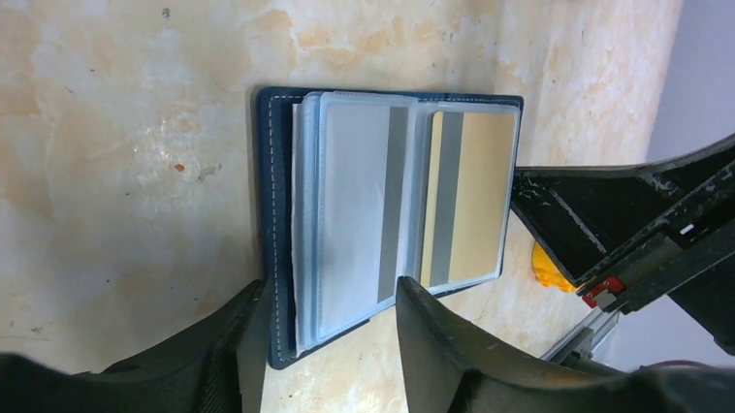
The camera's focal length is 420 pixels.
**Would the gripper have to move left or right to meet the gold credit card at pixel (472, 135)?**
Right

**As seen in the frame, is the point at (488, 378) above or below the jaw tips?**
Below

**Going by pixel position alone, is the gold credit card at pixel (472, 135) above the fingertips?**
Yes

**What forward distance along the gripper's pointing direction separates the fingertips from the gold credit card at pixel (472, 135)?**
8.6 cm

